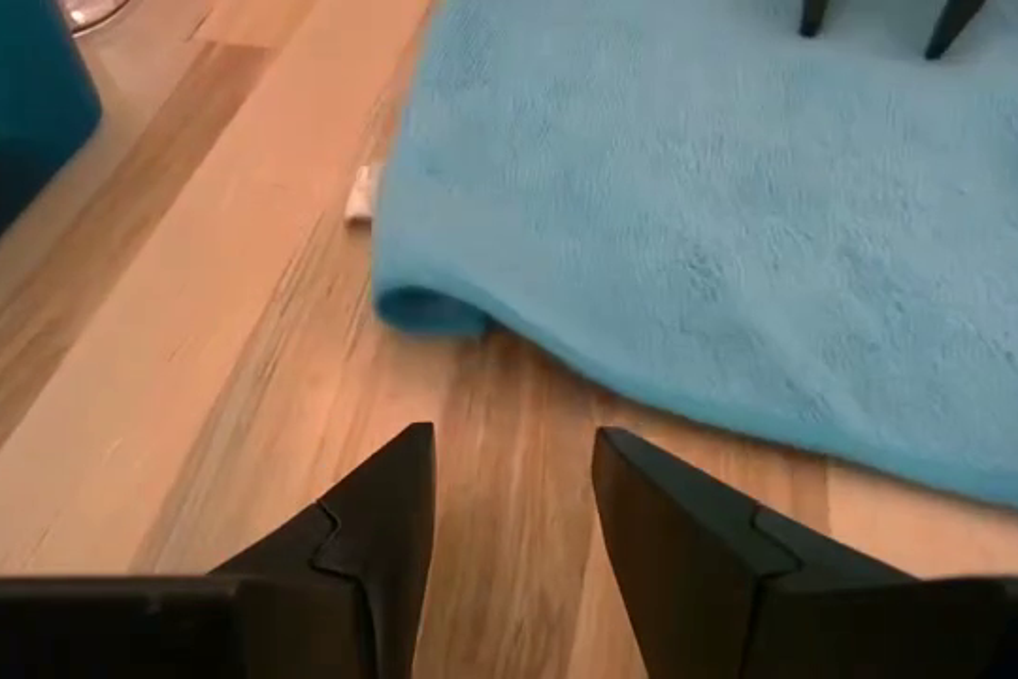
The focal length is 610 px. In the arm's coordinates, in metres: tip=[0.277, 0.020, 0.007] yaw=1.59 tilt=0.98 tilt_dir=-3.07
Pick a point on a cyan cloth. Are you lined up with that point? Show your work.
Cyan cloth: at (745, 206)
Spot straight below the gripper: (523, 498)
Offset right in the picture ≈ 0.065 m
Offset up in the picture ≈ 0.079 m
Picture right, in the arm's axes = (cos(yaw), sin(yaw)) = (cos(1.59), sin(1.59)) = (-0.019, 1.000)
Picture up, in the arm's axes = (-sin(yaw), cos(yaw)) = (-1.000, -0.019)
Move = offset right * picture right + offset up * picture up = 0.065 * (-0.019, 1.000) + 0.079 * (-1.000, -0.019) = (-0.080, 0.063) m
Target = tip + move = (0.277, 0.020) + (-0.080, 0.063) = (0.197, 0.083) m
Length of the move = sqrt((-0.080)^2 + 0.063^2) = 0.102 m
Lined up (within 0.02 m)? 0.102 >= 0.02, so no
